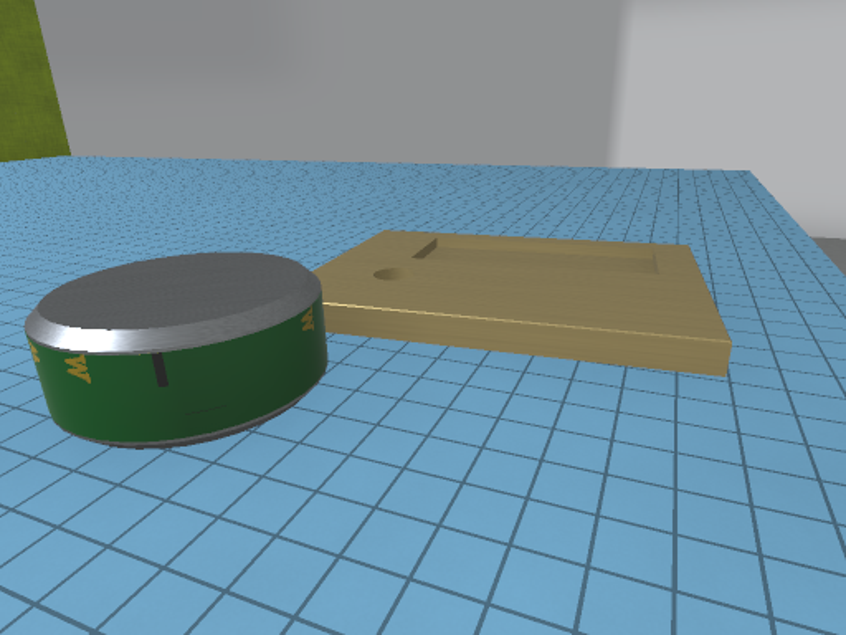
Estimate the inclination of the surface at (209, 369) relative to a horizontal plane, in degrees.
90°
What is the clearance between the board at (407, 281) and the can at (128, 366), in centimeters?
0.8 cm
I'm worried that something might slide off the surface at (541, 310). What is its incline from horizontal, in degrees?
0°
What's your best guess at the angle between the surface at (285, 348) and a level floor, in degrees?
90°
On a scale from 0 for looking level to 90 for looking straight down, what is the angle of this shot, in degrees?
21°
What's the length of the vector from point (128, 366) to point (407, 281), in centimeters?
12.8 cm
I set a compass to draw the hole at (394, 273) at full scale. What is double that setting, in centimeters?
1.9 cm
